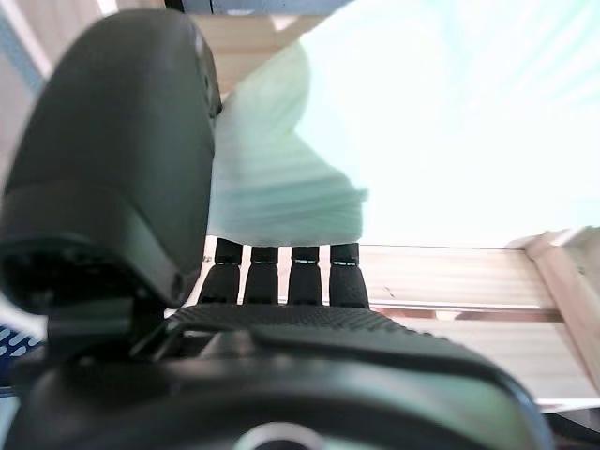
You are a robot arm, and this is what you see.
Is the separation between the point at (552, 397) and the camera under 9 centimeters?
nope
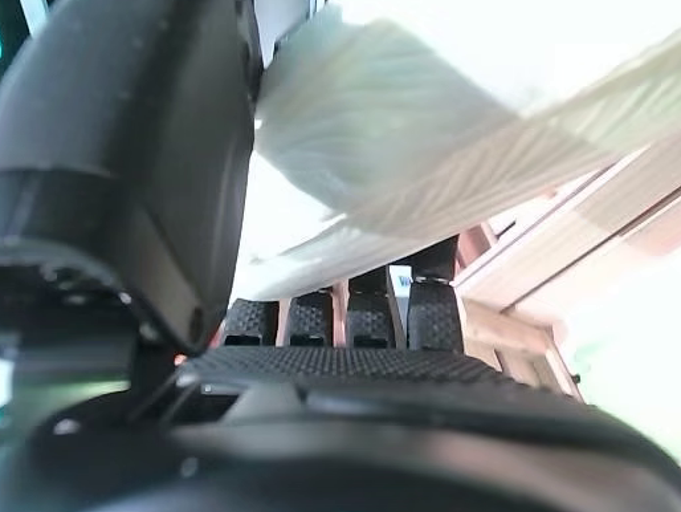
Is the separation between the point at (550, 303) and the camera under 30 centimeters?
nope
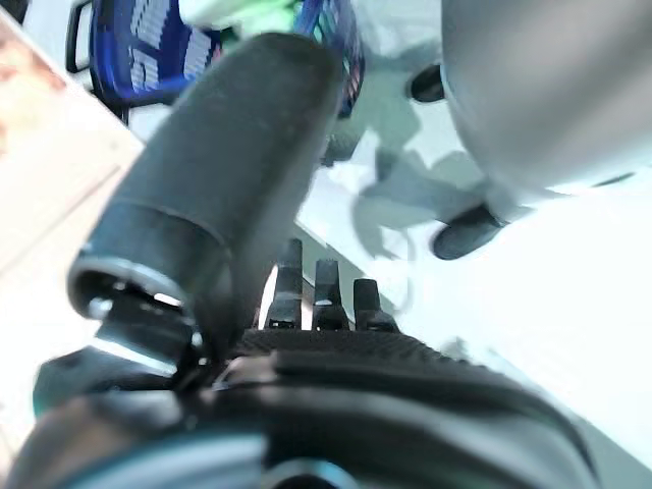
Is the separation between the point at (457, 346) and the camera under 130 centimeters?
yep
